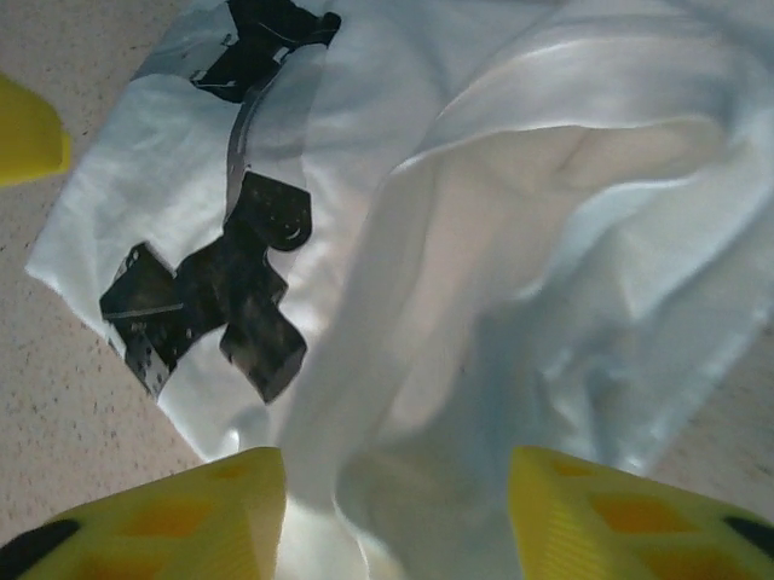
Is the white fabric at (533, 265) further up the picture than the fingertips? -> yes
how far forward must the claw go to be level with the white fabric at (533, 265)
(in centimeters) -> 9.4 centimeters
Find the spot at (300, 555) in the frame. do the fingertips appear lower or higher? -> higher
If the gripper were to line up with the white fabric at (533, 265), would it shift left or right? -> right
